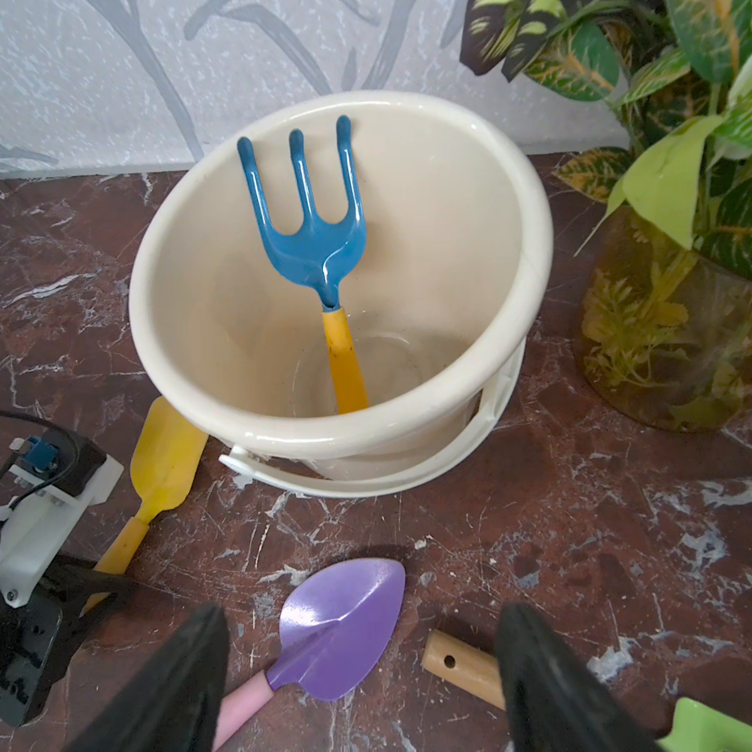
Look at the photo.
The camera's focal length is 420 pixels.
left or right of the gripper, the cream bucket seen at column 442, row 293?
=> right
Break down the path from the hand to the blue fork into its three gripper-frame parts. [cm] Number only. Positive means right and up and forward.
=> -3.4, 2.8, 23.0
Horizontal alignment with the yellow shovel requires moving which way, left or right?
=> left
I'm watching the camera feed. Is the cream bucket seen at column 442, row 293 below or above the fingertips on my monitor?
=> above
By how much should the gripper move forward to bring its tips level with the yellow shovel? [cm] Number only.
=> 23.6
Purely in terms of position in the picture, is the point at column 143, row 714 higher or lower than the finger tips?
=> lower
